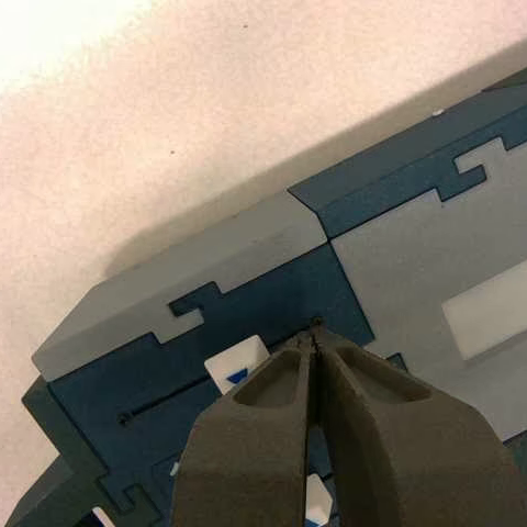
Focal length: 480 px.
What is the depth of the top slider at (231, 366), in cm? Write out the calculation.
Actual span ~ 1.9 cm
Opposite edges: (212, 379), (265, 345)
Span in pixels = sqrt((265 - 212)**2 + (379 - 345)**2) = 63 px
Distance = focal length * actual span / span in pixels = 480 * 1.9 / 63 = 14.5 cm
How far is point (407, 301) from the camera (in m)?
0.155
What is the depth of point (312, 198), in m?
0.161
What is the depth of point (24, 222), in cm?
21.6
